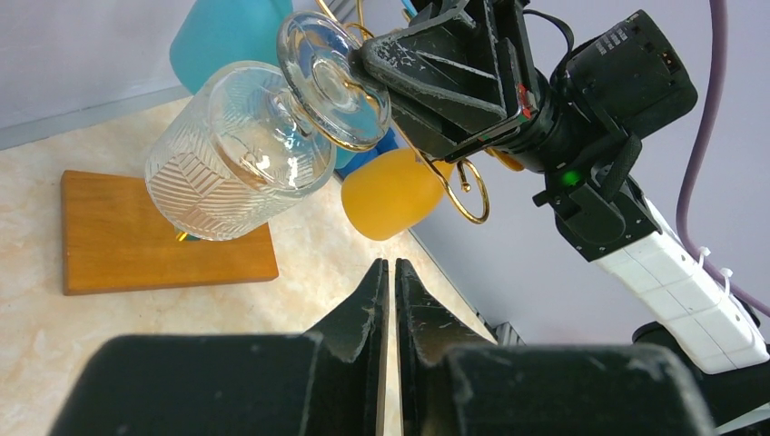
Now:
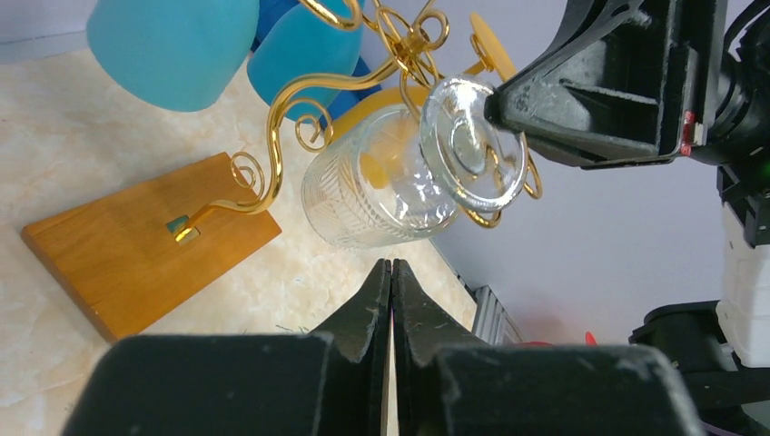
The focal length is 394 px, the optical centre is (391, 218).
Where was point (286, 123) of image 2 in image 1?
hidden
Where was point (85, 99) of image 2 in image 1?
[122, 160]
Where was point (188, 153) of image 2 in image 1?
hidden
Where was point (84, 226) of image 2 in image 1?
[118, 278]
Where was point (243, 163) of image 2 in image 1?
hidden
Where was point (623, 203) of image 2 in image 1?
hidden
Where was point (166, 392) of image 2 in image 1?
on the gripper
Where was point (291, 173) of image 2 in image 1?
[309, 219]
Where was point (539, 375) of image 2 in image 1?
on the gripper
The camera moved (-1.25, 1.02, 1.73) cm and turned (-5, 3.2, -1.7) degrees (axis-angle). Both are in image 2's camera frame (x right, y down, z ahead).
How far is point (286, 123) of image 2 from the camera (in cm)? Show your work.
Match in image 1: hidden, so can't triangulate
Depth by eye ≈ 60.7 cm
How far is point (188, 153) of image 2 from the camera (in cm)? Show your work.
Match in image 1: hidden, so can't triangulate
Depth by eye ≈ 46.1 cm
